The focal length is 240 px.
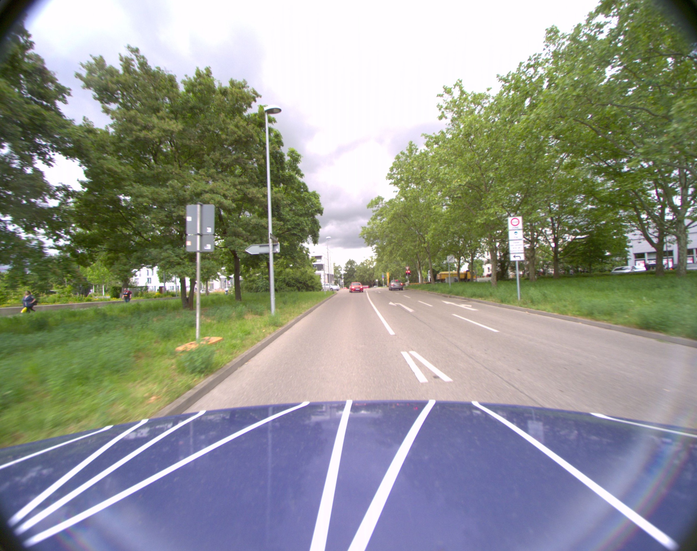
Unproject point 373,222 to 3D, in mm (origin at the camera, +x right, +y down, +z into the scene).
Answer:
(3502, -8190, 35811)

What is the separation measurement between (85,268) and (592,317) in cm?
1856

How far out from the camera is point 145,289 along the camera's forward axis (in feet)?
94.6

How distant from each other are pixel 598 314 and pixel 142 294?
126 ft

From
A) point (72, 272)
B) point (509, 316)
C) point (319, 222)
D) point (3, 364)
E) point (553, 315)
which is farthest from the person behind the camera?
point (319, 222)

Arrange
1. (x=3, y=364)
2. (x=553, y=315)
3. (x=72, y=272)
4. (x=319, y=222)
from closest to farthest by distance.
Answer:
(x=3, y=364), (x=72, y=272), (x=553, y=315), (x=319, y=222)

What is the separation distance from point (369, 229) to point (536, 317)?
2891 cm

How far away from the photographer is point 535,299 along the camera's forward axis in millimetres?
9881

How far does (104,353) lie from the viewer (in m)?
3.94

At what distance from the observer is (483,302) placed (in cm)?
1300

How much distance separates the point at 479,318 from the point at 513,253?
4343mm

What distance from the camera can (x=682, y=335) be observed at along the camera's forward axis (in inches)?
205

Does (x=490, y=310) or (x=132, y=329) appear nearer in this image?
(x=132, y=329)

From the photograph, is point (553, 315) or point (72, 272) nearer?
point (72, 272)

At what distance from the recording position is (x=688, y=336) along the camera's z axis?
4.85 m

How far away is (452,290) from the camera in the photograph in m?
19.4

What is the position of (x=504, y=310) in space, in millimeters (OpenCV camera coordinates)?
(7038, 1453, 11144)

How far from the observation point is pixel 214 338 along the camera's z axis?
6011 millimetres

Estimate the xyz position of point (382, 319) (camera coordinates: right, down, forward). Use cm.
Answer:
(125, 159, 938)

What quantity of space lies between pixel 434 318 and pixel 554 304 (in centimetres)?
474

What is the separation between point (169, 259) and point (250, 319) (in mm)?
3491

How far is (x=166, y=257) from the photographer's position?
849cm
